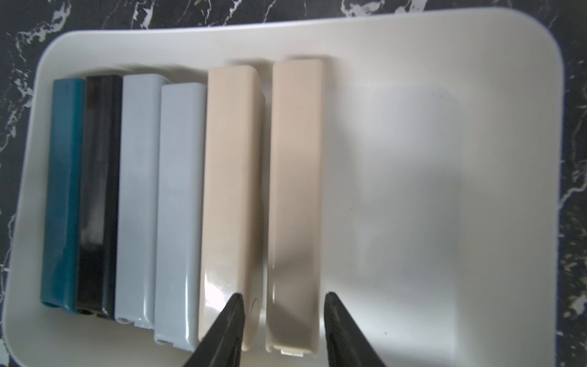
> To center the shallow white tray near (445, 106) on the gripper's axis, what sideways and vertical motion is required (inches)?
3.8 inches right, then 2.8 inches up
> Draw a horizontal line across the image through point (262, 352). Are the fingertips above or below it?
above
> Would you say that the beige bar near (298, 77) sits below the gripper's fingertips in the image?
no
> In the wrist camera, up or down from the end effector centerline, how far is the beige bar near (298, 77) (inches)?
3.4 inches up
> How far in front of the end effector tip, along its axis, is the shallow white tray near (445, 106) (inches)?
~2.8 inches
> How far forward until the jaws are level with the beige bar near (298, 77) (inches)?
~2.0 inches
